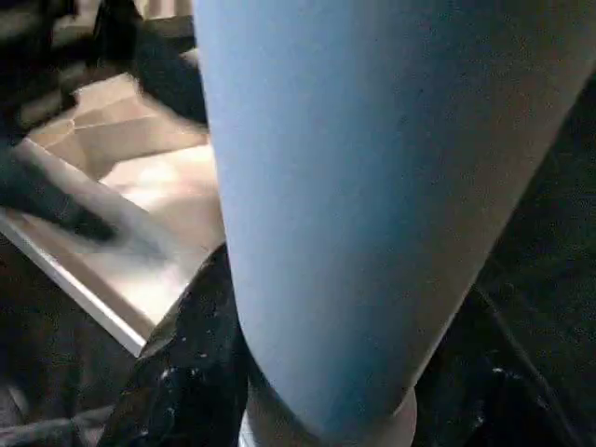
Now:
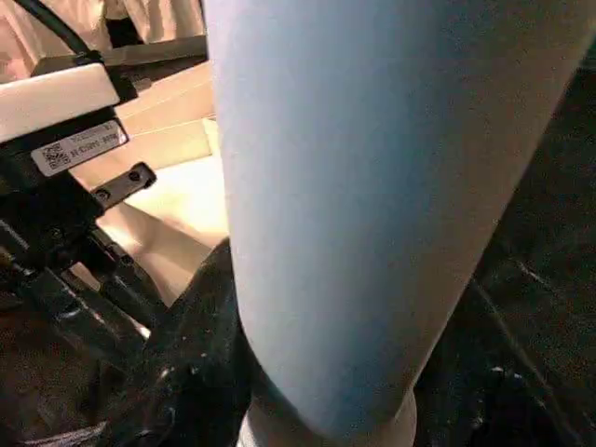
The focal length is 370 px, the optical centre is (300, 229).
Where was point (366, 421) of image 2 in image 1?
on the gripper
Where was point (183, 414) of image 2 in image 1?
on the gripper
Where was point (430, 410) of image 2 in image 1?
on the gripper
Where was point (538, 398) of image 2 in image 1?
on the gripper
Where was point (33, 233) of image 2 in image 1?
out of view
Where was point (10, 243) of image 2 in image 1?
out of view
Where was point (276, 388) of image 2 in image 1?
on the gripper
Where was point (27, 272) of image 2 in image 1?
out of view
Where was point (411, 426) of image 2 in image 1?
on the gripper
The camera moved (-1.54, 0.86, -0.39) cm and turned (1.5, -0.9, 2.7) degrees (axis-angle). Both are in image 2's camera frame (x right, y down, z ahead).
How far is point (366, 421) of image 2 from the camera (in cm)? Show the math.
In image 1: it moves with the camera, so can't triangulate
Estimated depth ~ 7.8 cm
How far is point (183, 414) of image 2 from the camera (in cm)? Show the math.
In image 1: it moves with the camera, so can't triangulate
Estimated depth ~ 5.6 cm
